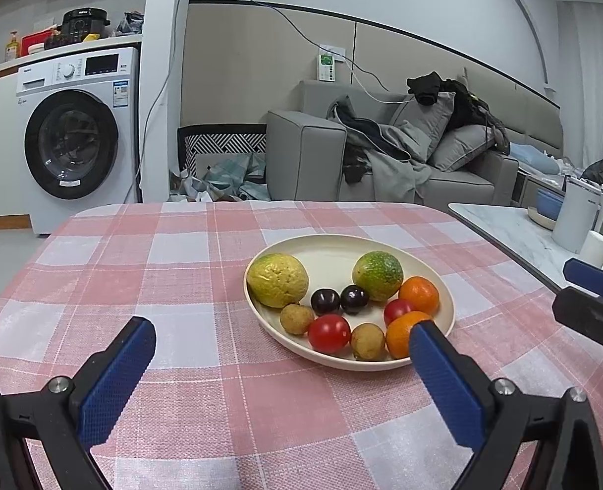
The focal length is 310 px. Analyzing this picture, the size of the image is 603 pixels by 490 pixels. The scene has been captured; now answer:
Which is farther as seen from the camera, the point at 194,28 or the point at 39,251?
the point at 194,28

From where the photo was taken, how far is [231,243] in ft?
1.21

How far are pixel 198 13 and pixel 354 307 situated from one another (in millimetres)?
1801

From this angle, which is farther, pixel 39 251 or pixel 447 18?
pixel 447 18

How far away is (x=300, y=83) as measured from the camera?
5.300 feet

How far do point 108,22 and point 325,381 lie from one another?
73.57 inches

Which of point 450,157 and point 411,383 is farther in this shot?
point 450,157

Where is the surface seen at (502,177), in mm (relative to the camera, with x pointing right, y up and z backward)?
(1159, 367, -1436)

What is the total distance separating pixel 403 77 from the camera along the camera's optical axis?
1749 millimetres

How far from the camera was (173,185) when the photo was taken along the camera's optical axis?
1.25 m

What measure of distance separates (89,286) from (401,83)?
2.09 meters

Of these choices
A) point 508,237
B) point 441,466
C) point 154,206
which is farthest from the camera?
point 508,237

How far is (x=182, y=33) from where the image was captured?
120.0 cm

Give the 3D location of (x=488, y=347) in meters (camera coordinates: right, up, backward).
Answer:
(0.179, -0.098, -0.238)

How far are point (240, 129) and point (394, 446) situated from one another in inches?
69.09

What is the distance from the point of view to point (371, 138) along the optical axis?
122.2 centimetres

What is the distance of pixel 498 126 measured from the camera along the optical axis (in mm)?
1367

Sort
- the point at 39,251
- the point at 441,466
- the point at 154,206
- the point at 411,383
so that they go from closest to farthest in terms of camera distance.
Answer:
the point at 441,466 → the point at 411,383 → the point at 39,251 → the point at 154,206

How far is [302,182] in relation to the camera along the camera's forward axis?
114.3cm

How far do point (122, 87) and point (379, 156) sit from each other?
1094 millimetres

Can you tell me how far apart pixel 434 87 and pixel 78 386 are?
1.70 metres

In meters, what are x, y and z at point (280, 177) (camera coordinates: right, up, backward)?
(-0.096, 0.317, -1.402)

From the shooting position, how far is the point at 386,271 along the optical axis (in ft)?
0.86
